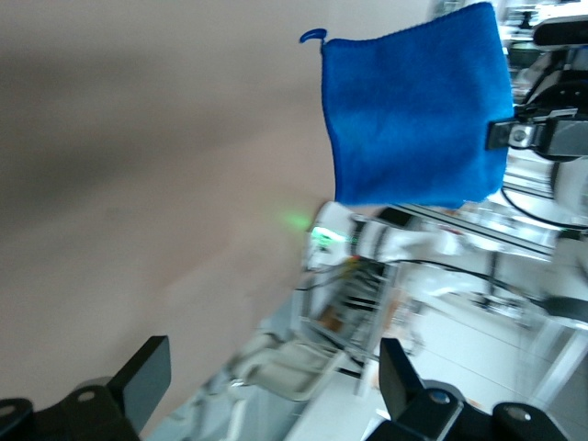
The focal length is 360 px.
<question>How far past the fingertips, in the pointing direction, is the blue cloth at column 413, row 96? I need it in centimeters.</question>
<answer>about 13.3 centimeters</answer>
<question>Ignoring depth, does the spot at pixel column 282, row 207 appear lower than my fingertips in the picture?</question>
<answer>no</answer>
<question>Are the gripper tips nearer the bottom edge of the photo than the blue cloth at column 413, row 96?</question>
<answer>yes</answer>
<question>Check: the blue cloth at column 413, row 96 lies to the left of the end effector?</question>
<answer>no</answer>
